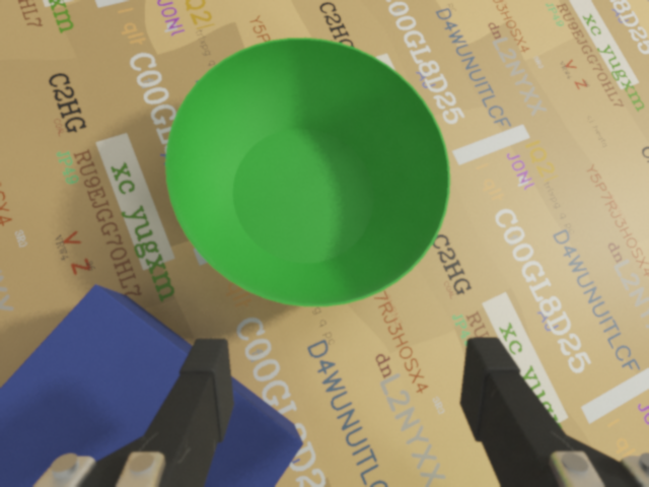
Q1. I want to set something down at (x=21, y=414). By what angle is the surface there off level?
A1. about 0 deg

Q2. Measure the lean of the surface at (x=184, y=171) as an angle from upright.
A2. about 24 deg

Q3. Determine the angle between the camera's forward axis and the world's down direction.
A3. about 15 deg

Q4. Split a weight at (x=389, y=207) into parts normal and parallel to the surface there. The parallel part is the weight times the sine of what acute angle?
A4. about 45 deg

